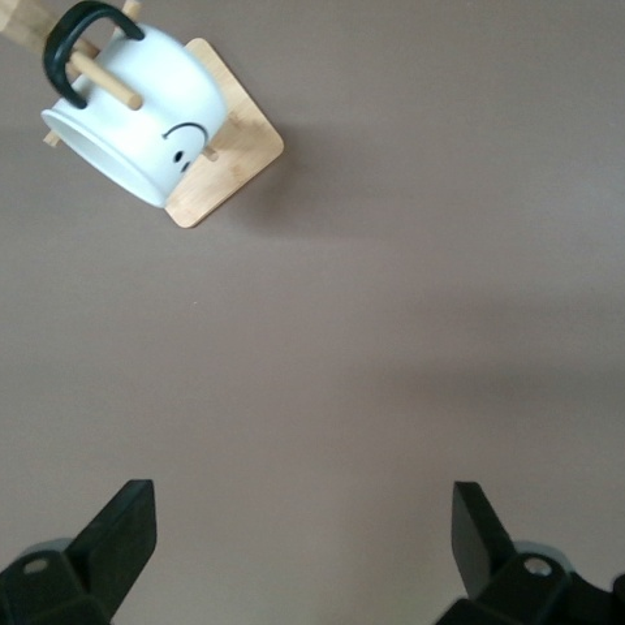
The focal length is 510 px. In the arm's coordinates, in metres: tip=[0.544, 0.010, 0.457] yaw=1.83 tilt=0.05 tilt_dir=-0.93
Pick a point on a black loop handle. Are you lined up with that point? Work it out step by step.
Black loop handle: at (67, 29)
Going straight down, the gripper lands at: (345, 328)
Offset right in the image: about -0.146 m
Offset up in the image: about 0.216 m
Image right, in the arm's axes = (cos(yaw), sin(yaw)) = (cos(1.83), sin(1.83)) = (-0.256, 0.967)
Image up, in the arm's axes = (-sin(yaw), cos(yaw)) = (-0.967, -0.256)
Move = offset right * image right + offset up * image up = -0.146 * (-0.256, 0.967) + 0.216 * (-0.967, -0.256) = (-0.171, -0.196) m
New position = tip + move = (0.544, 0.010) + (-0.171, -0.196) = (0.373, -0.186) m
Distance to move = sqrt((-0.171)^2 + (-0.196)^2) = 0.260 m
Lined up (within 0.02 m)? 0.260 >= 0.02, so no
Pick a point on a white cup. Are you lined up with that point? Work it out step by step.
White cup: at (142, 149)
Going straight down, the gripper lands at: (345, 328)
Offset right in the image: about -0.117 m
Offset up in the image: about 0.154 m
Image right, in the arm's axes = (cos(yaw), sin(yaw)) = (cos(1.83), sin(1.83)) = (-0.256, 0.967)
Image up, in the arm's axes = (-sin(yaw), cos(yaw)) = (-0.967, -0.256)
Move = offset right * image right + offset up * image up = -0.117 * (-0.256, 0.967) + 0.154 * (-0.967, -0.256) = (-0.119, -0.153) m
New position = tip + move = (0.544, 0.010) + (-0.119, -0.153) = (0.425, -0.143) m
Distance to move = sqrt((-0.119)^2 + (-0.153)^2) = 0.194 m
Lined up (within 0.02 m)? 0.194 >= 0.02, so no
